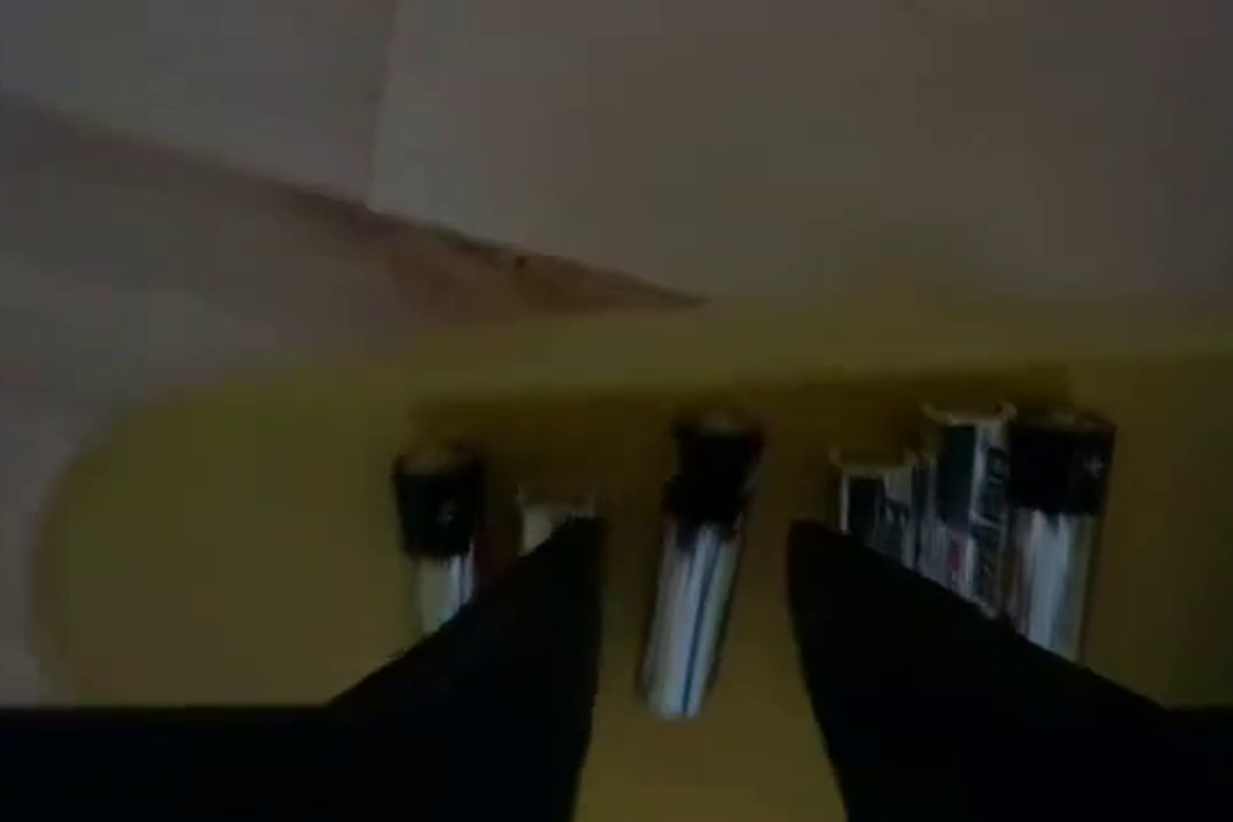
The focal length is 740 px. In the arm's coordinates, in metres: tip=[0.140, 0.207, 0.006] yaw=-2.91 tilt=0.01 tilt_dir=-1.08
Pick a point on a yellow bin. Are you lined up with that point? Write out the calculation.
Yellow bin: pixel (236, 549)
Going straight down, the gripper lands at: (699, 533)
Offset right in the image ~ -0.080 m
Offset up in the image ~ -0.012 m
Image right, in the arm's axes = (cos(yaw), sin(yaw)) = (cos(-2.91), sin(-2.91)) = (-0.973, -0.230)
Image up, in the arm's axes = (-sin(yaw), cos(yaw)) = (0.230, -0.973)
Move = offset right * image right + offset up * image up = -0.080 * (-0.973, -0.230) + (-0.012) * (0.230, -0.973) = (0.075, 0.030) m
Goal = tip + move = (0.140, 0.207) + (0.075, 0.030) = (0.215, 0.237) m
Length of the move = sqrt(0.075**2 + 0.030**2) = 0.081 m
Lined up (within 0.02 m)? 0.081 >= 0.02, so no
